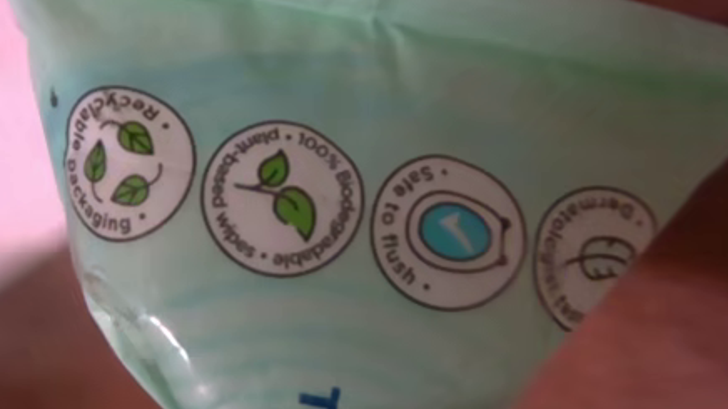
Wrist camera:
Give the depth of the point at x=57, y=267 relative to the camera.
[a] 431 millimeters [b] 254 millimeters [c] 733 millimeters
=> [a] 431 millimeters
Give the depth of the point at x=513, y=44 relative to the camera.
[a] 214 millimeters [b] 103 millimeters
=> [a] 214 millimeters
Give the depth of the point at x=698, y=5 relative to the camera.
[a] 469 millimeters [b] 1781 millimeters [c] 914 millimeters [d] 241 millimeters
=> [d] 241 millimeters
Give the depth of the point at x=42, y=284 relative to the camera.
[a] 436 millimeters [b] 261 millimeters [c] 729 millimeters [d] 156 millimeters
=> [a] 436 millimeters
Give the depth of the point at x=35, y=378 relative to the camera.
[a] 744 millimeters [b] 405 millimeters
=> [b] 405 millimeters
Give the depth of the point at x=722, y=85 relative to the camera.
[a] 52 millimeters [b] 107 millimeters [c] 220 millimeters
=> [c] 220 millimeters
